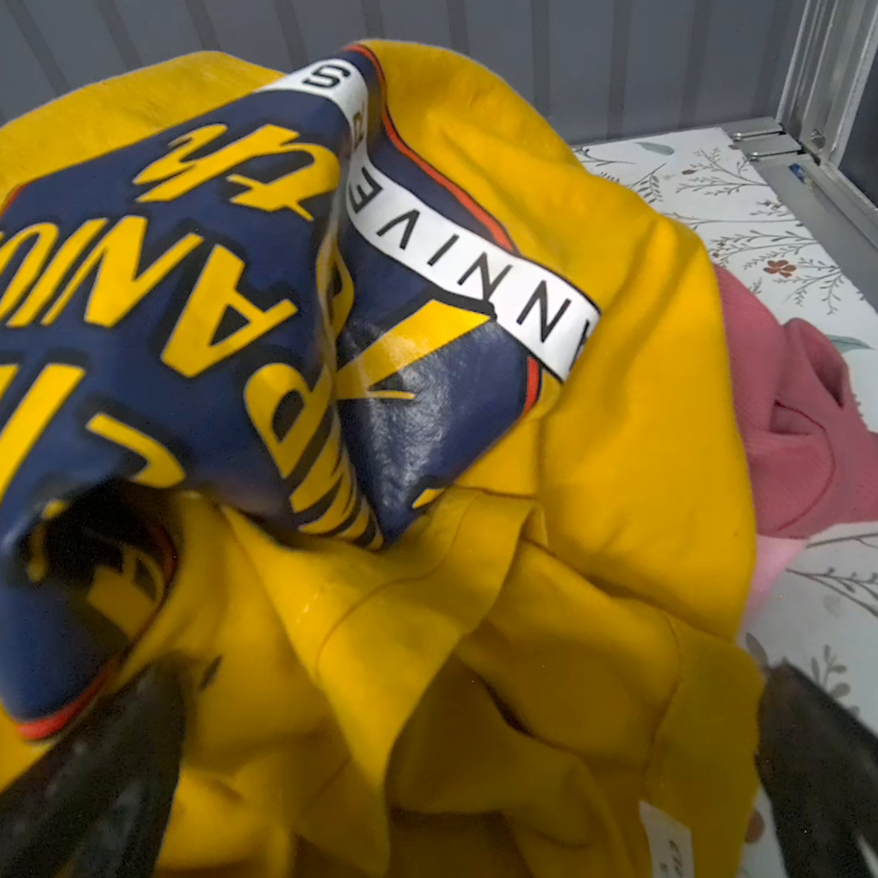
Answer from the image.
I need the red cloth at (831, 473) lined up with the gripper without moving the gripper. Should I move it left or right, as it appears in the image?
left
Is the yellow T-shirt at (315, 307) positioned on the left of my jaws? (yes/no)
yes
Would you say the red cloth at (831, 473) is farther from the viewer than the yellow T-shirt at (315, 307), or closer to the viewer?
farther
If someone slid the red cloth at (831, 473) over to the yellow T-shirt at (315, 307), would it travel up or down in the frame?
up
